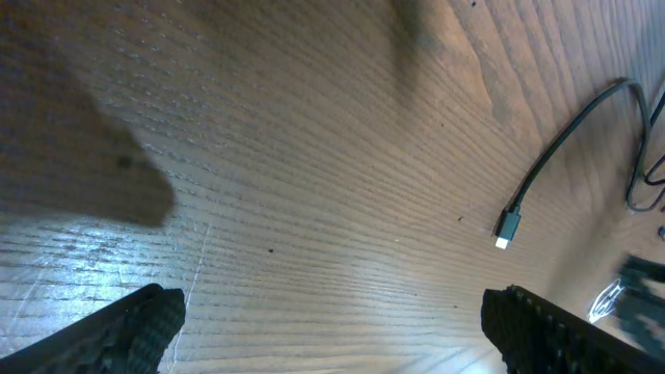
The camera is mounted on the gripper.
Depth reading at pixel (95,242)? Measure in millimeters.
That's 99 millimeters.
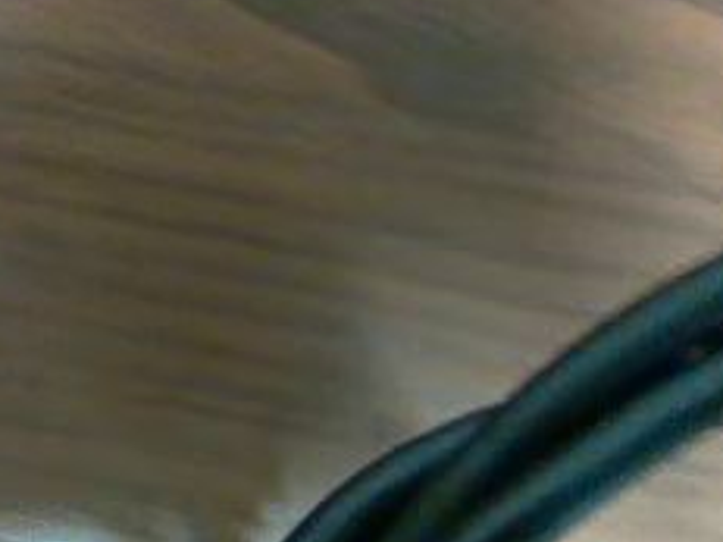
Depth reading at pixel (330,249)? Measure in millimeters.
That's 110 millimeters.
